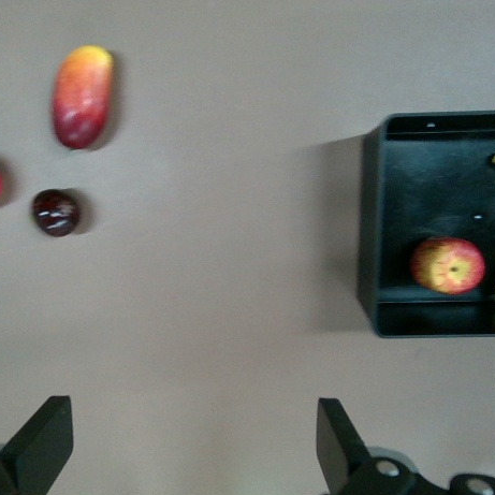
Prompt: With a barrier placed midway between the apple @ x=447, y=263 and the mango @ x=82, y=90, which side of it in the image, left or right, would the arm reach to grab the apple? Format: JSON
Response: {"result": "right"}

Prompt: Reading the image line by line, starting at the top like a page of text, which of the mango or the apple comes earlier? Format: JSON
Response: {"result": "the mango"}

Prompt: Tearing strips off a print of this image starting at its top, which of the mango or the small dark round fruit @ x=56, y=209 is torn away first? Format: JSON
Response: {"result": "the mango"}

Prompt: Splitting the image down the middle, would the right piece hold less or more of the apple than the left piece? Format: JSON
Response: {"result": "more"}

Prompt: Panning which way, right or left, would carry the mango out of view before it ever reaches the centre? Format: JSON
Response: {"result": "right"}

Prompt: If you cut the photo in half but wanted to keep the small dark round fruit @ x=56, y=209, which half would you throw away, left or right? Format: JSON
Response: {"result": "right"}

